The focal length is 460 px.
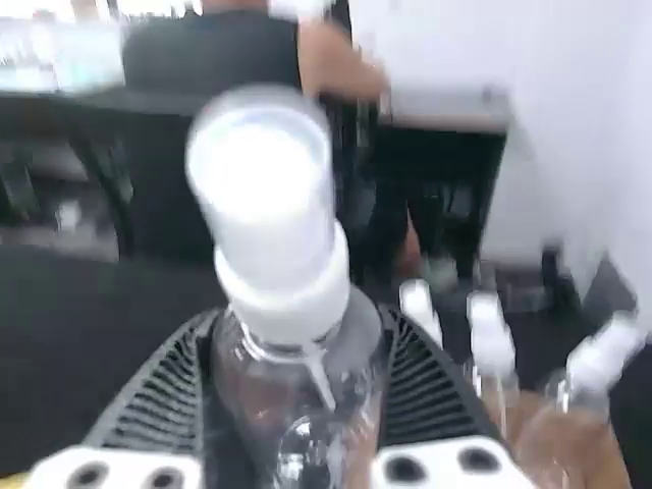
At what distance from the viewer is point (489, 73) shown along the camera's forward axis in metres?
1.435

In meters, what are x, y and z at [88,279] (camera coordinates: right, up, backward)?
(-0.244, -0.043, -0.488)

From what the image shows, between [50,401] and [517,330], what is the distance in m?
0.403

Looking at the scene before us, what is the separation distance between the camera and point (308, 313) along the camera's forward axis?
0.092 metres

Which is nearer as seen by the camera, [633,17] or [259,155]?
[259,155]

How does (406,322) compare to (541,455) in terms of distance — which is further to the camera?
(541,455)

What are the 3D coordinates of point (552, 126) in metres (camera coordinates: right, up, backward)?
(0.721, 0.346, -1.444)

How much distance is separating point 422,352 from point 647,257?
111.7 centimetres

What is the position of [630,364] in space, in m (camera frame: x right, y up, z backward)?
(0.267, -0.108, -0.399)

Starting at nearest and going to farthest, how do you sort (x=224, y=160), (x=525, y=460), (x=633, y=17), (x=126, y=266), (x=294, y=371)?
(x=224, y=160), (x=294, y=371), (x=525, y=460), (x=126, y=266), (x=633, y=17)

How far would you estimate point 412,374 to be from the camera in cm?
9.8

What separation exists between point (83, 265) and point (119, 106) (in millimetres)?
295

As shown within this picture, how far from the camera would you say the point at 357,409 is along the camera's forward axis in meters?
0.108

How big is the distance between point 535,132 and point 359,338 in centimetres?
156.6

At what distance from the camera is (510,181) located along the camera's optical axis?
1593 millimetres

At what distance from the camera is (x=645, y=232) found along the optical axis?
3.324 feet

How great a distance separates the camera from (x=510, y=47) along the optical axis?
1380 millimetres

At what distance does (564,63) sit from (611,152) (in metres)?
0.295

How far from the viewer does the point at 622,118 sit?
3.894ft

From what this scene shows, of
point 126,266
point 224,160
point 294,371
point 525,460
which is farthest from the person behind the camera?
point 126,266

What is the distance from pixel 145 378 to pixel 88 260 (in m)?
0.475

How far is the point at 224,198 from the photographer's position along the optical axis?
2.79 inches

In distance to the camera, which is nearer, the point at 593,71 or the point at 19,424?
the point at 19,424
